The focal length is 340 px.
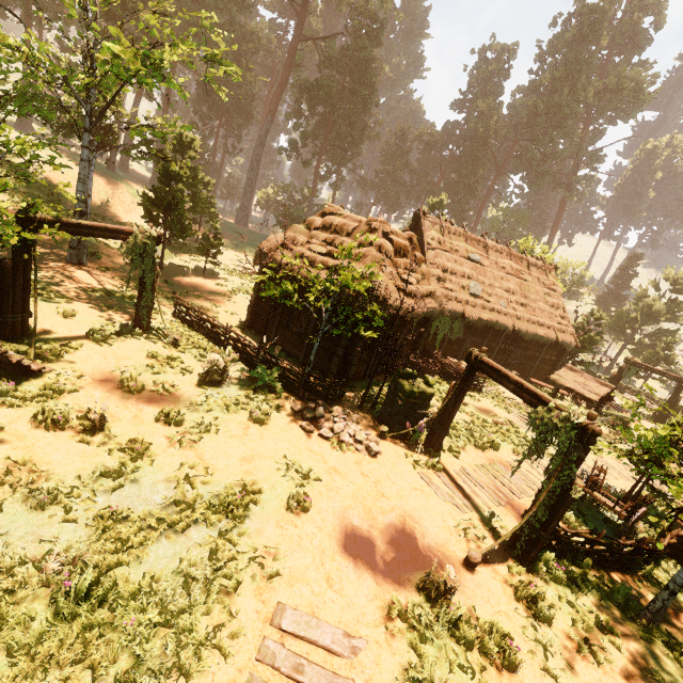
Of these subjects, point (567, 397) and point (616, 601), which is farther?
point (567, 397)

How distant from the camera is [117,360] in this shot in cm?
1032

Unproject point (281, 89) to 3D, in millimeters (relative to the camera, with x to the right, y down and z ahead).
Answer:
(-7493, -31364, 42438)

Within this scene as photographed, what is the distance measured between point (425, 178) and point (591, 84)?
26571 mm

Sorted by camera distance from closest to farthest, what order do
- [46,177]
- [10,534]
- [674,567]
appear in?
1. [10,534]
2. [674,567]
3. [46,177]

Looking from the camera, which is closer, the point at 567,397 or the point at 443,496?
the point at 443,496

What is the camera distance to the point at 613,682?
19.1 ft

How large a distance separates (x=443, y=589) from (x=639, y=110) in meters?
80.2

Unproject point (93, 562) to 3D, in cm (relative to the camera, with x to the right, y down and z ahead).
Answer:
(-354, 316, 487)

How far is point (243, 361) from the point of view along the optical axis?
1279 centimetres

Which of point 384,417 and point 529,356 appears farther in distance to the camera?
point 529,356

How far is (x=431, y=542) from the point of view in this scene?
24.5 feet

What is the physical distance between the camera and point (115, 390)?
8.99 m

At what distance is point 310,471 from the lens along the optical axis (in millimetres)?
8266

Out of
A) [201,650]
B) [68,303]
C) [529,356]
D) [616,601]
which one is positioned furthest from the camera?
[529,356]

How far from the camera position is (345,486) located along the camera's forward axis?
8.22 m

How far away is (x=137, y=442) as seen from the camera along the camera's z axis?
23.8 feet

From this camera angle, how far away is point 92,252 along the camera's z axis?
738 inches

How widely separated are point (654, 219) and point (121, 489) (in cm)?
10731

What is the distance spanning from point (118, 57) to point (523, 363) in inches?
973

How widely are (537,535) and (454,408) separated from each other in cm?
378

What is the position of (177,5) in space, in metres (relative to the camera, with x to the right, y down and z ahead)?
(-18.95, -38.82, 39.50)

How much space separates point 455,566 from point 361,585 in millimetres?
2312
